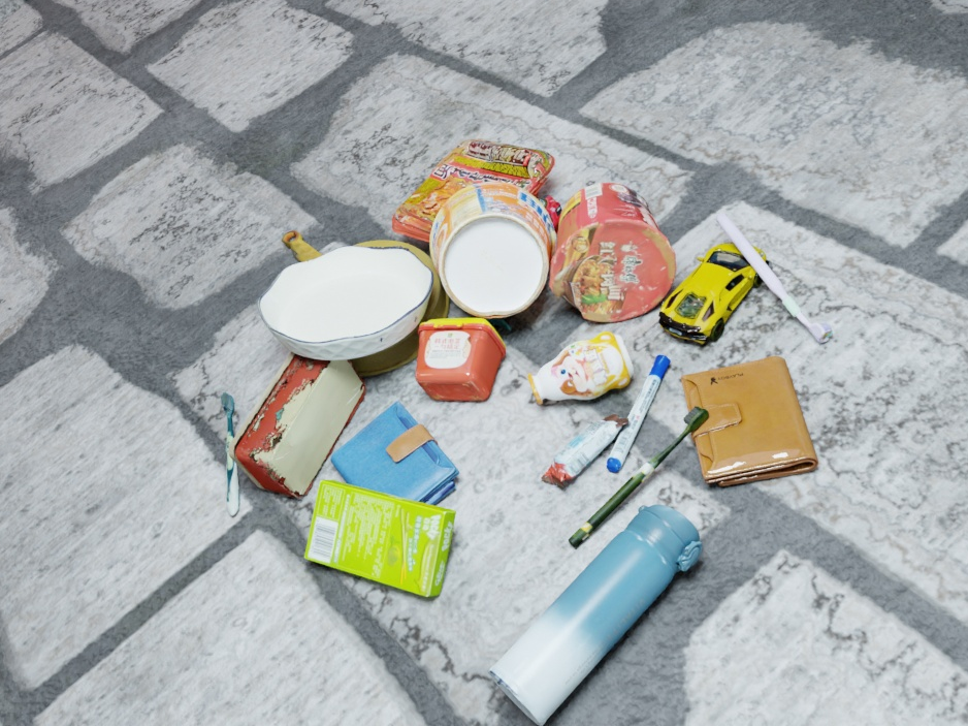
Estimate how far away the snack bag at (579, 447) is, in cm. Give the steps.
Edges: (547, 483), (617, 415)
Actual size ≈ 9.9 cm
Apparent size = sqrt((617 - 547)^2 + (483 - 415)^2) = 98 px
Focal length ≈ 950 px
Depth = focal length * actual size / apparent size = 950 * 9.9 / 98 = 96.0 cm
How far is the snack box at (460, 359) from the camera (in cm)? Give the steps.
Edges: (417, 356), (504, 356)
Actual size ≈ 9.9 cm
Apparent size = 504 - 417 = 87 px
Depth = focal length * actual size / apparent size = 950 * 9.9 / 87 = 108.1 cm
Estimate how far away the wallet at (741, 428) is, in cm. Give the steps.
Edges: (739, 363), (764, 480)
Actual size ≈ 11.7 cm
Apparent size = sqrt((764 - 739)^2 + (480 - 363)^2) = 120 px
Depth = focal length * actual size / apparent size = 950 * 11.7 / 120 = 92.6 cm
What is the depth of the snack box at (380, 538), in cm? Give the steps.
Edges: (310, 523), (449, 556)
Actual size ≈ 14.4 cm
Apparent size = sqrt((449 - 310)^2 + (556 - 523)^2) = 143 px
Depth = focal length * actual size / apparent size = 950 * 14.4 / 143 = 95.7 cm
